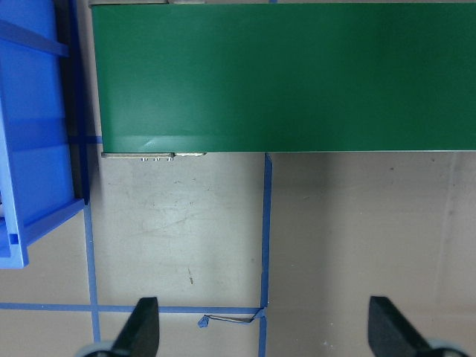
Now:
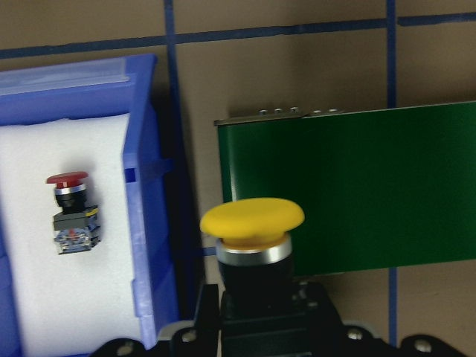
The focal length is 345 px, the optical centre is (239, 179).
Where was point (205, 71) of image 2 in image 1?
out of view
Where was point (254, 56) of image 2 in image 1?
out of view
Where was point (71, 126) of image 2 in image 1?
out of view
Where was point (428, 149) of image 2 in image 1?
[309, 40]
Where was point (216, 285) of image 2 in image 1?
on the gripper
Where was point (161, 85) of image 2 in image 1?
out of view
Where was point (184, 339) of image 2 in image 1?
on the gripper
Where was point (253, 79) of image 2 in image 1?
out of view
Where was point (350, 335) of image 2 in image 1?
on the gripper
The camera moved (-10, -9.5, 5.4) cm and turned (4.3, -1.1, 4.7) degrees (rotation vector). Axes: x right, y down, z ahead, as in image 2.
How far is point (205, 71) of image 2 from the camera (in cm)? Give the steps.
Match in image 1: out of view, so can't triangulate
Estimated depth ≈ 36.4 cm
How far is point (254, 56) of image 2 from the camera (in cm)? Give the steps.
Match in image 1: out of view, so can't triangulate
Estimated depth ≈ 36.2 cm
